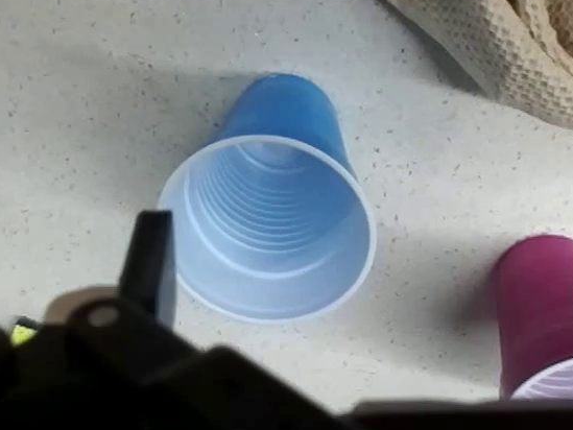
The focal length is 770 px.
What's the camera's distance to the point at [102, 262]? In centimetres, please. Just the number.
47.9
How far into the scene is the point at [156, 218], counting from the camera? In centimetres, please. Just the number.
15.2
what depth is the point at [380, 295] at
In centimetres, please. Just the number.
47.8
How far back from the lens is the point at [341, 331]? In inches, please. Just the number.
19.4
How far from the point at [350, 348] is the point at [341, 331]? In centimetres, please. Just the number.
1.4
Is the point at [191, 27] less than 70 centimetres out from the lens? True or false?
True
